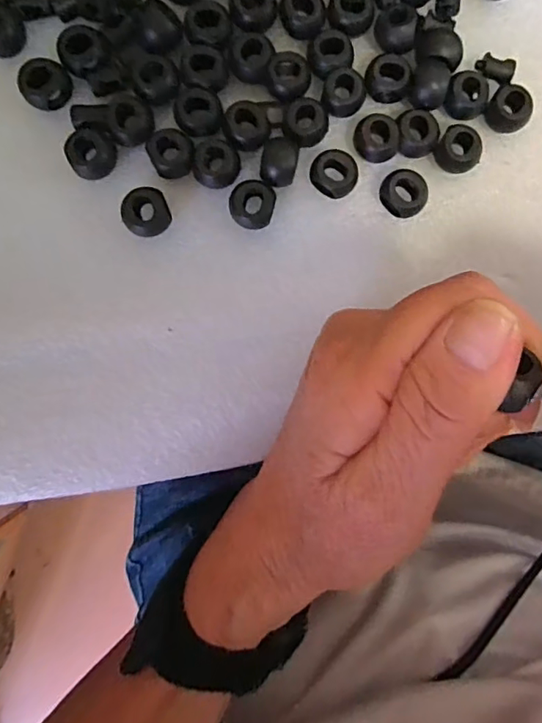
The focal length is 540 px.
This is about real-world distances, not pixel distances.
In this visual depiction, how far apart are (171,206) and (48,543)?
0.920 m

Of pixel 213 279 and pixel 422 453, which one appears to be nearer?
pixel 422 453

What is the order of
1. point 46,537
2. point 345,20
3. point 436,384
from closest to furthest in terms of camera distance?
point 436,384
point 345,20
point 46,537

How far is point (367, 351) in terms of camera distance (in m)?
0.136

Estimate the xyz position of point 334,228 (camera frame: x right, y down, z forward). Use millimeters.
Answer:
(25, -52, 201)

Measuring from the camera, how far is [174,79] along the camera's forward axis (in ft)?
0.629

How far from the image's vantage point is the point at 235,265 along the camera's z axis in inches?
8.04

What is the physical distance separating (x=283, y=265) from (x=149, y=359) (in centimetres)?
6.2

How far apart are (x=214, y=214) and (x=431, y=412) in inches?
4.67

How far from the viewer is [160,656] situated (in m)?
0.198

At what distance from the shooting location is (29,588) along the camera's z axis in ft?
3.215

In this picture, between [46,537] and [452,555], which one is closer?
[452,555]

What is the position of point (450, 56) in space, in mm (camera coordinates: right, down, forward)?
(67, -113, 183)

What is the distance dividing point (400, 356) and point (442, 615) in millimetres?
193

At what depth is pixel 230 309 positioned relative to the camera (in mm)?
205

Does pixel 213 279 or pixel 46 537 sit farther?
pixel 46 537

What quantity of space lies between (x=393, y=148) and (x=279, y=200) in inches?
1.86

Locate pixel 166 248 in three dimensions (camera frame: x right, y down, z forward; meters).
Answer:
(-0.040, -0.044, 0.205)

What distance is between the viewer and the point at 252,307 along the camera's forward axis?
0.672ft

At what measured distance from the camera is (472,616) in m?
0.275

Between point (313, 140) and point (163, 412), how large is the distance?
117 mm

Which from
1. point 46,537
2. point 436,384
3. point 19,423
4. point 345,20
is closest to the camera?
point 436,384

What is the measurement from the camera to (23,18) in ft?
0.638
